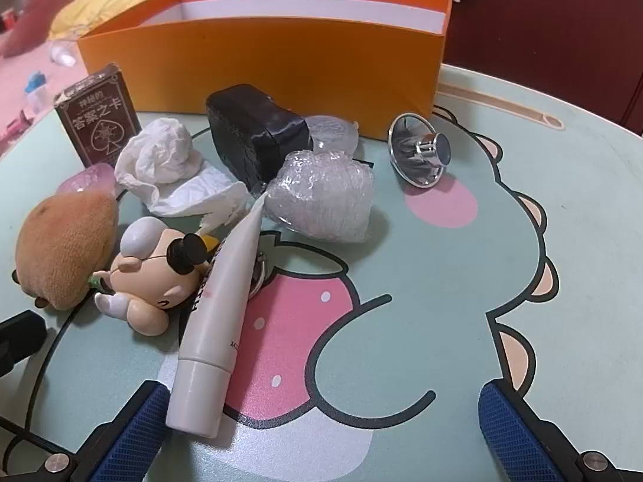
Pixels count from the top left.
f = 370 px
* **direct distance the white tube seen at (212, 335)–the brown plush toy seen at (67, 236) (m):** 0.074
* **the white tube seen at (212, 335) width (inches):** 0.6
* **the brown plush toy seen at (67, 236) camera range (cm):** 11.5
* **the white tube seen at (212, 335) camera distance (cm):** 10.5
